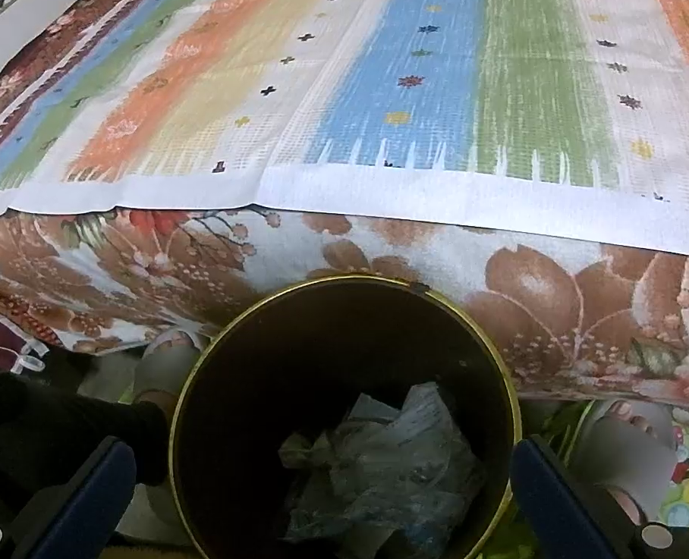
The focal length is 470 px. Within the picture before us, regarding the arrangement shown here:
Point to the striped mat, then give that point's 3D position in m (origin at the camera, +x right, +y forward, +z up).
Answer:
(478, 59), at (0.125, 0.385, 0.204)

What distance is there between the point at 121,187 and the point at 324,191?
0.218m

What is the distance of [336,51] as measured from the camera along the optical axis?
1.468 feet

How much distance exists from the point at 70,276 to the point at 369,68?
1.425 ft

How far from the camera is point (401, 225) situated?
311mm

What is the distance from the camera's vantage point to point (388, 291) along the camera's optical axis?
34.1 cm

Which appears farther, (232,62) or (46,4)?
(46,4)

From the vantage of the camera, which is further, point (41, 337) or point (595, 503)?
point (41, 337)

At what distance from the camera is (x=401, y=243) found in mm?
317

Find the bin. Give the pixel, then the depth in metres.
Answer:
(504, 385), 0.277 metres

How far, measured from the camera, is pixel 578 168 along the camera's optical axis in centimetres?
28.7

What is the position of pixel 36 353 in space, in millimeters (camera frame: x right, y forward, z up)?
(-622, 786, -139)

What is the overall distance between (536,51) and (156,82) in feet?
1.472

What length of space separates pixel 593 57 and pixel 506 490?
38.3 centimetres

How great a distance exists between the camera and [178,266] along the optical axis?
0.403 metres

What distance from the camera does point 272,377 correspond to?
1.333ft

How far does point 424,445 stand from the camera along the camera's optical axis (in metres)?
0.371

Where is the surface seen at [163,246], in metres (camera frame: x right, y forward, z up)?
(-0.160, 0.394, 0.031)

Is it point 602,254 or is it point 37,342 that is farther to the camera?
point 37,342
